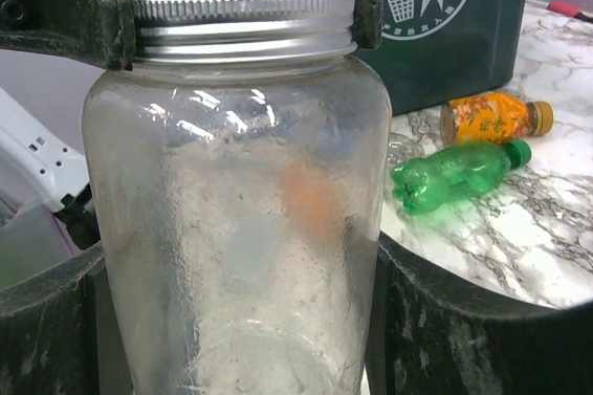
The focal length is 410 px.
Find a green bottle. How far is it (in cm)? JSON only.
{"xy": [464, 171], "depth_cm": 43.4}
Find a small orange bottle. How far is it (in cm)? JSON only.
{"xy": [497, 116], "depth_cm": 47.8}
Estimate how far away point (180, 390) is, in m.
0.089
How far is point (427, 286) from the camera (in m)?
0.081
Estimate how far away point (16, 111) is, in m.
0.431
